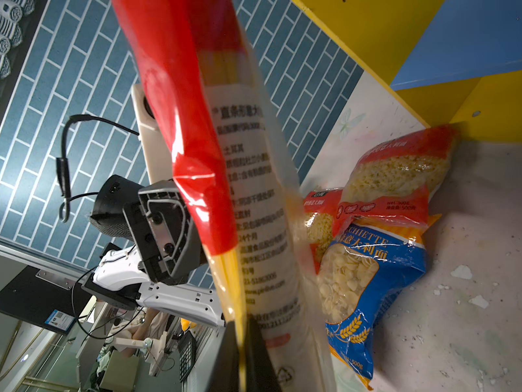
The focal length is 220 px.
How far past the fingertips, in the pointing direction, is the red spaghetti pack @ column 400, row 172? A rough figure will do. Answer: about 0.28 metres
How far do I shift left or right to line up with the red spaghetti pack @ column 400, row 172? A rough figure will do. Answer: 0.27 metres right
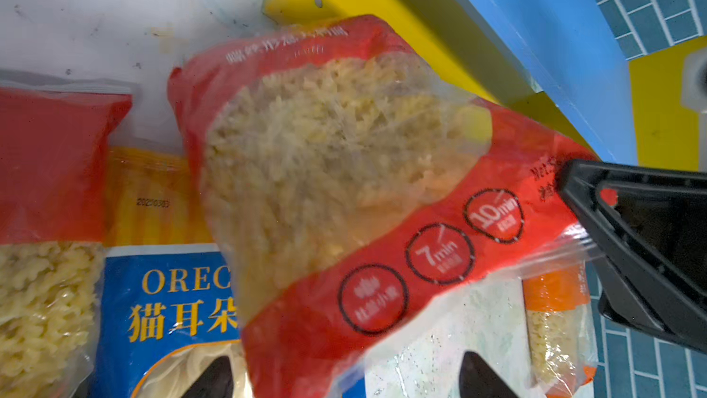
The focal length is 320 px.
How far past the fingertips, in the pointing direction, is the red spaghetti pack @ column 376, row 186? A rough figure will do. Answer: about 0.05 metres
